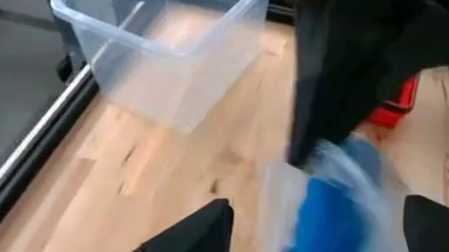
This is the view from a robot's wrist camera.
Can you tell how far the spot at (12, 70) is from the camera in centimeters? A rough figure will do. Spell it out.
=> one hundred ninety-one centimetres
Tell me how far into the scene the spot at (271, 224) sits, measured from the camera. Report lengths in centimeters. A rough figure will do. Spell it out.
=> forty-four centimetres
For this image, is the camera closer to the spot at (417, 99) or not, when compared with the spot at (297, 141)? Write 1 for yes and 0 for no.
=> 0
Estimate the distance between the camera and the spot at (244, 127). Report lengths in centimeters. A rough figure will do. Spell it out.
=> fifty-four centimetres
